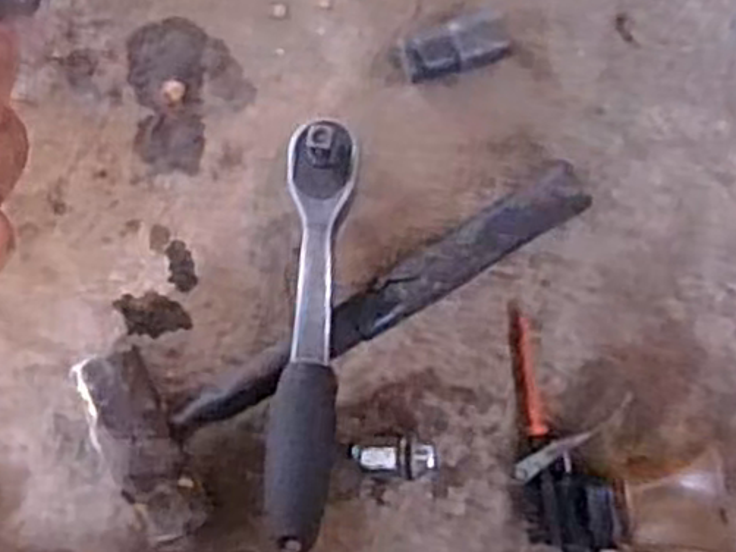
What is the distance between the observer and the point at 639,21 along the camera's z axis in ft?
2.05

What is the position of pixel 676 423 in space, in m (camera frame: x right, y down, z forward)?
(0.180, 0.087, 0.617)

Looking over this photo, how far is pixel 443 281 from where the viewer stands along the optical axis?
1.920ft

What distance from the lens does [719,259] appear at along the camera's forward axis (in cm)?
62.0

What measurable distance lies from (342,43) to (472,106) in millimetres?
85

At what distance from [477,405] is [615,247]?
0.400 ft

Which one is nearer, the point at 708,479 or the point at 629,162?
the point at 708,479

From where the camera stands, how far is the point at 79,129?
2.001ft

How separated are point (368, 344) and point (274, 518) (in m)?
0.12

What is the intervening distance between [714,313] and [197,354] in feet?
0.99

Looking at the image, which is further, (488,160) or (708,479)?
(488,160)

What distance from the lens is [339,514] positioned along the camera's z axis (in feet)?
2.00

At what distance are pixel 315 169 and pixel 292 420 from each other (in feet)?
0.46

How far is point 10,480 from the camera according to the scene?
0.60m

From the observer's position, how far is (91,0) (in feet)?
2.00

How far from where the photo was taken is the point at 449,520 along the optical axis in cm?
60.9

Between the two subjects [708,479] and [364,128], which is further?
[364,128]

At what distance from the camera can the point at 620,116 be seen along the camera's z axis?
61.9 centimetres

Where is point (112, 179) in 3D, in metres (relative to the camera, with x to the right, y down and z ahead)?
(-0.151, -0.056, 0.610)

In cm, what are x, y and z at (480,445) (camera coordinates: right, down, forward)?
(6.5, 9.9, 60.8)

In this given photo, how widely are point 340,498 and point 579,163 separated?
0.24 m
